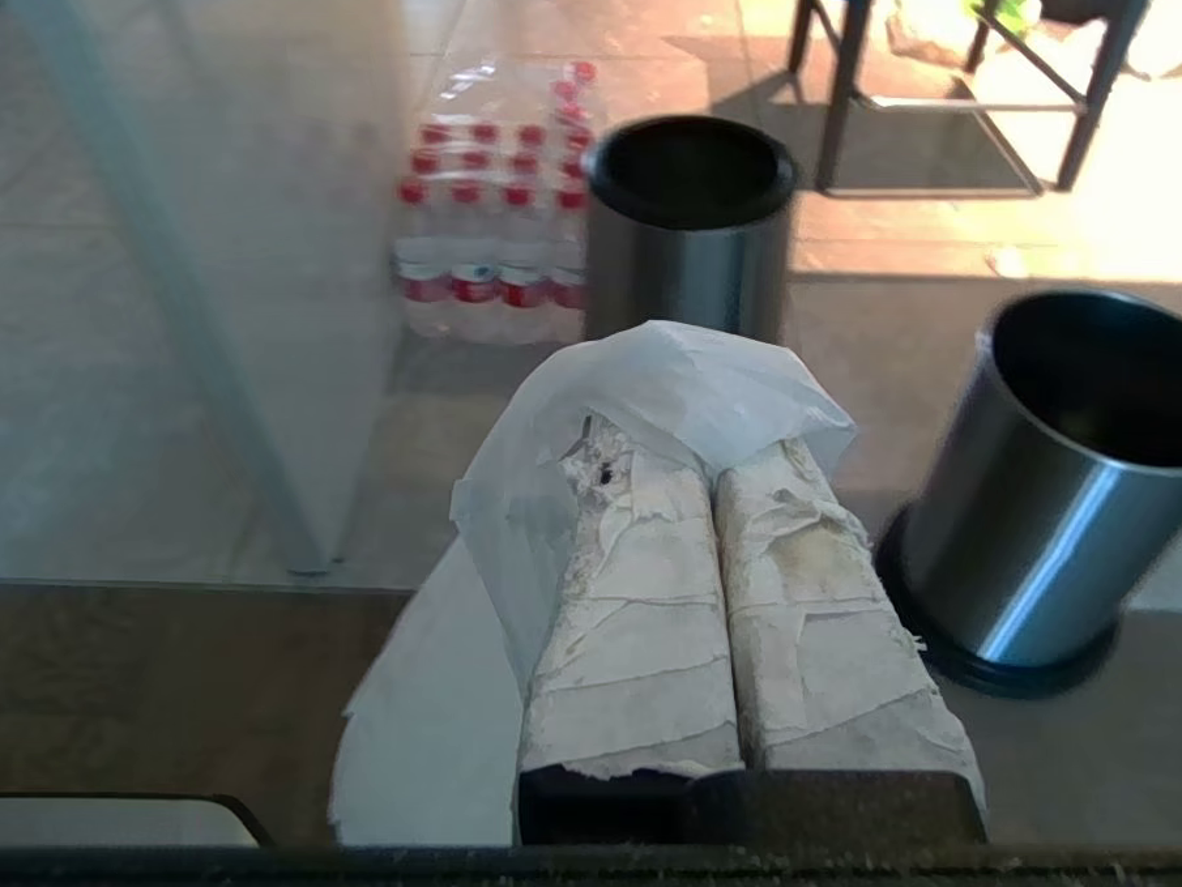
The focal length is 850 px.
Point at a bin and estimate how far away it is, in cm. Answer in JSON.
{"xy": [1109, 412], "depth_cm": 75.3}
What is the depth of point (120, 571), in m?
0.892
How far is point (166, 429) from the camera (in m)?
1.031
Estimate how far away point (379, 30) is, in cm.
100.7
